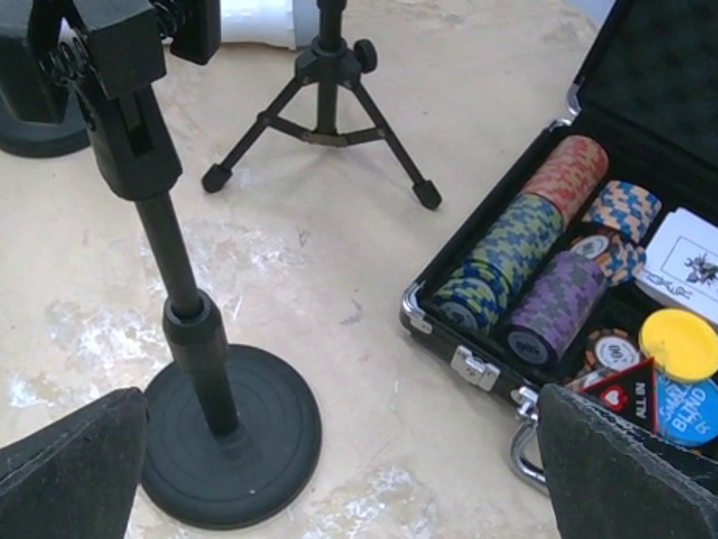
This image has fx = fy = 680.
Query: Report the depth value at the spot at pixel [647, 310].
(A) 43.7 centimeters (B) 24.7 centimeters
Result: A
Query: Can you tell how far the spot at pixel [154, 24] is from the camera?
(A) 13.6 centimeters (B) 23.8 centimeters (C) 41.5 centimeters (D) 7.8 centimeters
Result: A
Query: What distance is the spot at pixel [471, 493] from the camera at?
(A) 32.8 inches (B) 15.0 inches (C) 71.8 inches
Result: B
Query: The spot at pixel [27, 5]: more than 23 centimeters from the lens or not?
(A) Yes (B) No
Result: B
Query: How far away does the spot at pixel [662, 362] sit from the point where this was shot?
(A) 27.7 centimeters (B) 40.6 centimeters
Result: B
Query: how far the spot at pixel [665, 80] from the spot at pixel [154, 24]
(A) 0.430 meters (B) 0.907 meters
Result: A
